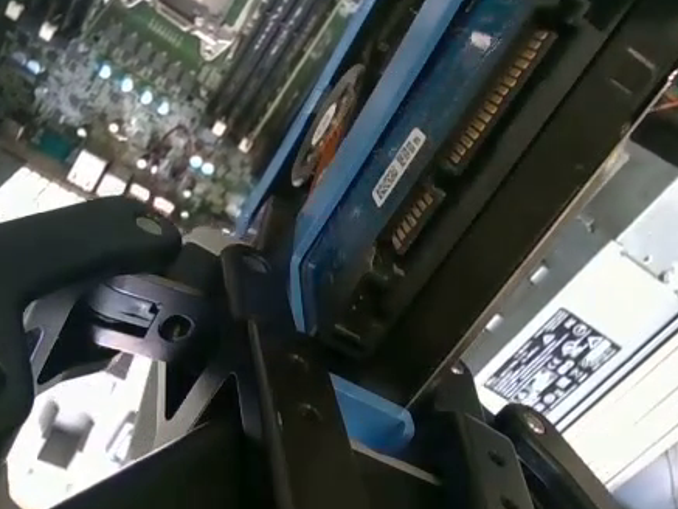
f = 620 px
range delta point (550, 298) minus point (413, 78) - 20.6 cm.
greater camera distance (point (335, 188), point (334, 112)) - Point (334, 112).
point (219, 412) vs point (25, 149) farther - Point (25, 149).
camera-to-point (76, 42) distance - 38.9 cm.
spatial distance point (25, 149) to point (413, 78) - 34.9 cm.
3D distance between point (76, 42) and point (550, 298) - 32.7 cm.
